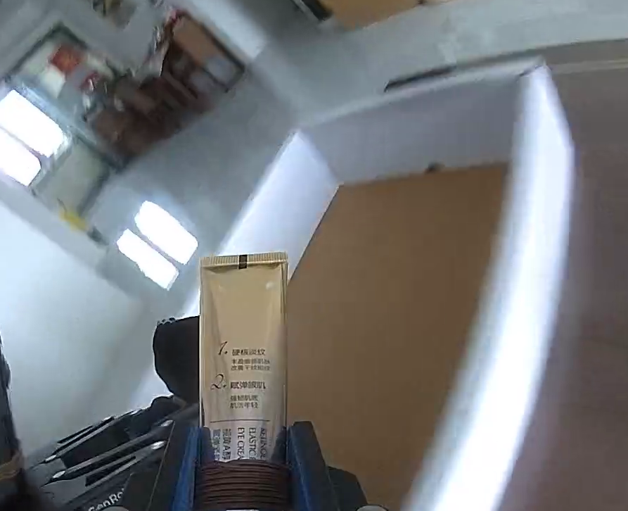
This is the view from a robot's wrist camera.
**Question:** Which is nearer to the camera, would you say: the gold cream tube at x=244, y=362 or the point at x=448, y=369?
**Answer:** The gold cream tube at x=244, y=362.

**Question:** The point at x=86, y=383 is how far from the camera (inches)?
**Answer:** 86.5 inches.

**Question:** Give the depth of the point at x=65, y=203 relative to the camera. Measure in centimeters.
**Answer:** 400.3 centimeters.

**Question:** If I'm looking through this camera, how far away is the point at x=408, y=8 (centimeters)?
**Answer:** 277.7 centimeters.

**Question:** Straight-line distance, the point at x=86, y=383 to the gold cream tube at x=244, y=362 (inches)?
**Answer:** 100.0 inches.

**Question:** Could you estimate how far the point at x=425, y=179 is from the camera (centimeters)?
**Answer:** 51.3 centimeters.

